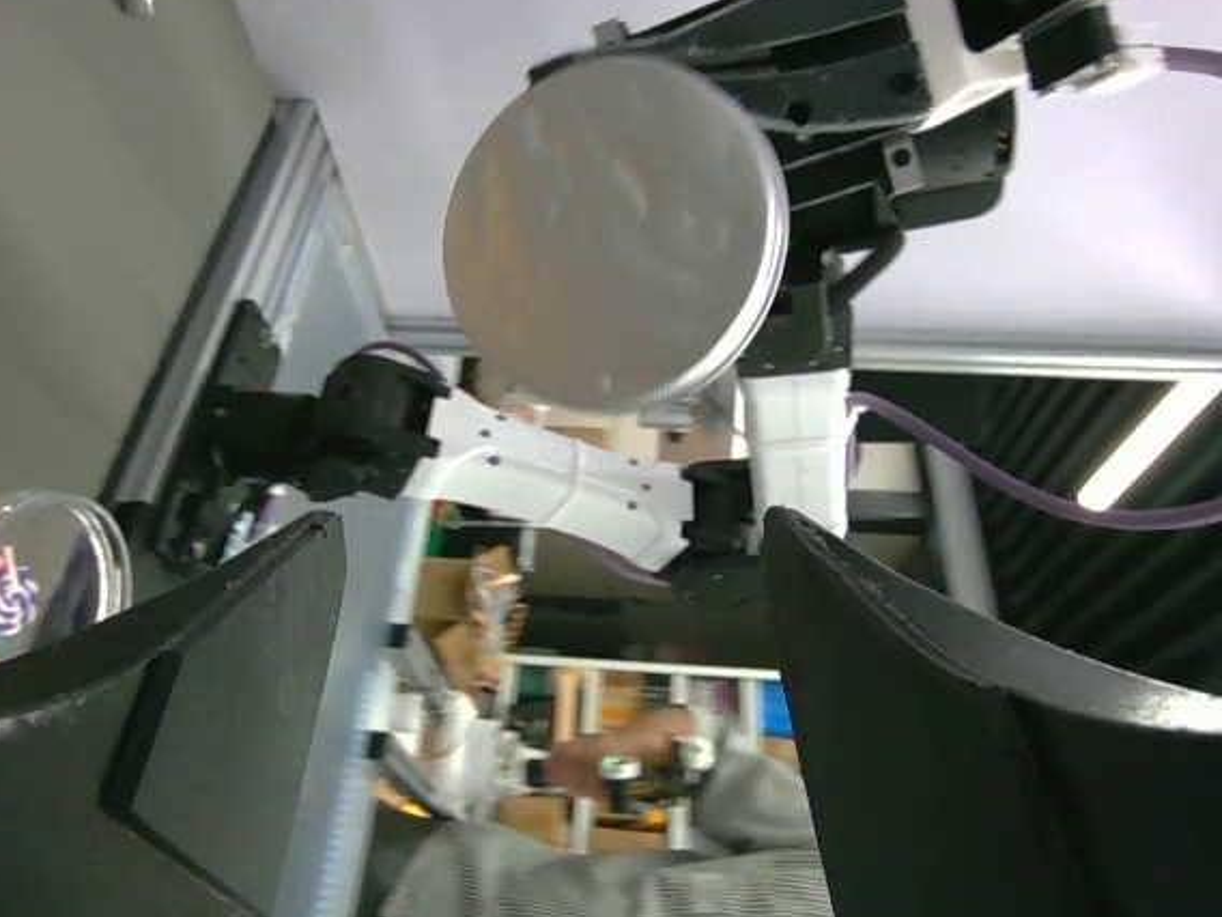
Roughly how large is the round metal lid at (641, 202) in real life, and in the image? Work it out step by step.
True size: about 8.1 cm
Opposite edges: (511, 378), (724, 93)
Apparent size = sqrt((724 - 511)^2 + (378 - 93)^2) = 356 px
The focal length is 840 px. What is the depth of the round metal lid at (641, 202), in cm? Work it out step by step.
Distance = focal length * true size / apparent size = 840 * 8.1 / 356 = 19.1 cm
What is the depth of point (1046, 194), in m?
0.71
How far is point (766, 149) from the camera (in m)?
0.18
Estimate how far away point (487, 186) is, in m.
0.21
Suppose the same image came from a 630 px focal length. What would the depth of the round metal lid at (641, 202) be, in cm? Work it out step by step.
Distance = focal length * true size / apparent size = 630 * 8.1 / 356 = 14.3 cm
